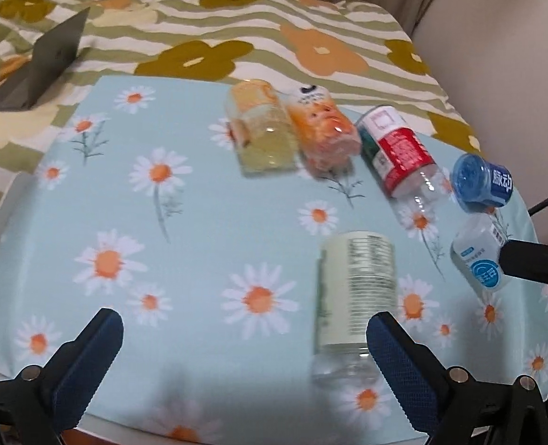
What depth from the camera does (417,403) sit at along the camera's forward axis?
0.070 m

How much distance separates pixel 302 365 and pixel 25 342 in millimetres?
241

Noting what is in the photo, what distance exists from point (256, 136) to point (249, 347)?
178 millimetres

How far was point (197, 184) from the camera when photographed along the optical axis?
0.887 feet

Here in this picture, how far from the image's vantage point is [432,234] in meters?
0.303

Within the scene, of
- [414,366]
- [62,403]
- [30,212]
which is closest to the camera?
[62,403]

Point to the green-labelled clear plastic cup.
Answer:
(356,299)

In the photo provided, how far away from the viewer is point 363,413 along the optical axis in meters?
0.199

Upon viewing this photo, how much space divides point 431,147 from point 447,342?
0.915ft

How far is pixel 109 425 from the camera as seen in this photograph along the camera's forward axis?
0.151m

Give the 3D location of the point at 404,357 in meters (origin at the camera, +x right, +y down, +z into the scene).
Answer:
(0.045, 0.045, 0.083)

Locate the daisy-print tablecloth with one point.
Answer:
[178,233]

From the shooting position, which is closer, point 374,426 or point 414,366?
point 414,366

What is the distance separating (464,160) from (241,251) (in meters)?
0.319

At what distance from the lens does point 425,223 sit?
0.308 metres

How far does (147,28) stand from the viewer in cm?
70.9

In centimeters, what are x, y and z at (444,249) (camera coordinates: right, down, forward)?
(20.1, 3.0, 29.8)

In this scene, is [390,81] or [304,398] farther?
[390,81]

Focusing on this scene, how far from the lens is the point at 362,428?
19.2cm
